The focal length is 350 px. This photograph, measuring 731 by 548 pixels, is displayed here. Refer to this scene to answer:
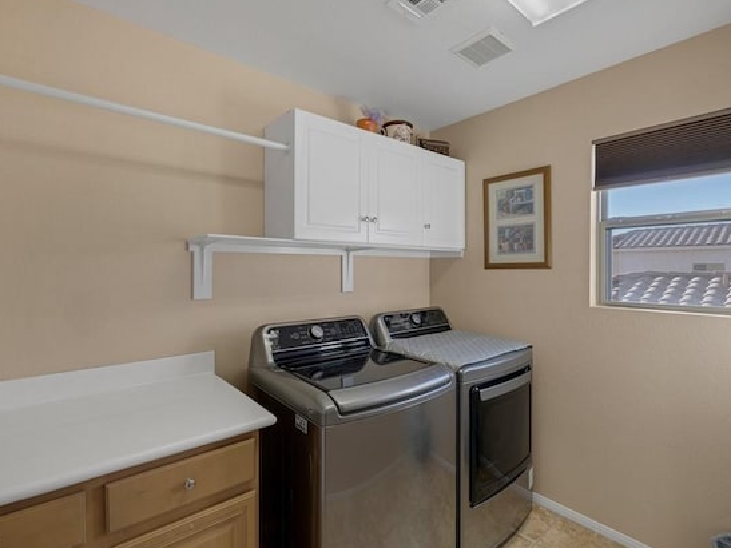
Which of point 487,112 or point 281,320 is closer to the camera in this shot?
point 281,320

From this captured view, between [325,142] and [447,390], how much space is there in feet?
4.21

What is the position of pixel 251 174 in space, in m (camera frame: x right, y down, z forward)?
(-0.60, -0.52, 1.81)

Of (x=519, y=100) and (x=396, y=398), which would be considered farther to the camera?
(x=519, y=100)

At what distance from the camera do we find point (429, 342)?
2087 mm

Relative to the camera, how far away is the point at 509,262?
231 centimetres

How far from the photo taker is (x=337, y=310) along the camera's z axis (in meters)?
2.19

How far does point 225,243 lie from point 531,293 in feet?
5.87

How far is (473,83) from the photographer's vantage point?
205cm

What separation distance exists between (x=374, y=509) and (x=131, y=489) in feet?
2.75

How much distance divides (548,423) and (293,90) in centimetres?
243

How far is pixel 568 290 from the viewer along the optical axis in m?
2.08

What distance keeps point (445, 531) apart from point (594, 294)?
4.67 ft

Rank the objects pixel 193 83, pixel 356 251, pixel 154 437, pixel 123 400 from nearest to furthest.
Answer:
pixel 154 437, pixel 123 400, pixel 193 83, pixel 356 251

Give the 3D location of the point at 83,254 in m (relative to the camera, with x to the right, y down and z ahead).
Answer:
(-1.13, -0.08, 1.35)

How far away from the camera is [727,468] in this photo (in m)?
1.63

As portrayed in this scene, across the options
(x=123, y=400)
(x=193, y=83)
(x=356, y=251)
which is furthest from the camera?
(x=356, y=251)

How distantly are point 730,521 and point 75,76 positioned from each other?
3300mm

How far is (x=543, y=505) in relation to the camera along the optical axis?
2.17 metres

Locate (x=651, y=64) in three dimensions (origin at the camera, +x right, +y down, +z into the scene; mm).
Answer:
(1378, -1013, 1800)

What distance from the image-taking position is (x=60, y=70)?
1317 mm

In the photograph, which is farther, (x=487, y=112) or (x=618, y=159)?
(x=487, y=112)

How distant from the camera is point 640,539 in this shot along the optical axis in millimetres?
1844
